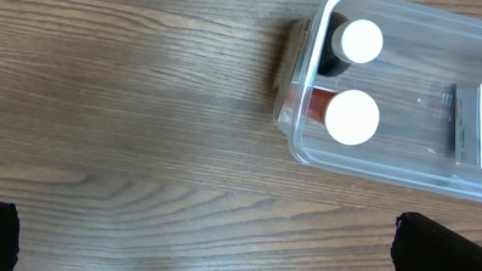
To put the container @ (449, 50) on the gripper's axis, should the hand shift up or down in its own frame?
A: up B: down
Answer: B
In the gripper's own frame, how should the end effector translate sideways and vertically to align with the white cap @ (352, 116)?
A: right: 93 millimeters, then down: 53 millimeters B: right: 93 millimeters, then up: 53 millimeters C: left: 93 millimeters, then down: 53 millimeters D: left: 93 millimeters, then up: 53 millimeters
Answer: A
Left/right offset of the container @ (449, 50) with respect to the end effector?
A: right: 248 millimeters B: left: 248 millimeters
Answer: A
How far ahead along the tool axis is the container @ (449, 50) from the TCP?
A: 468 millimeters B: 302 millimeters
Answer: B
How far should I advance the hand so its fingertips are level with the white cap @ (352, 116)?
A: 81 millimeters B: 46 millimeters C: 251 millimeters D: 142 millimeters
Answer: D
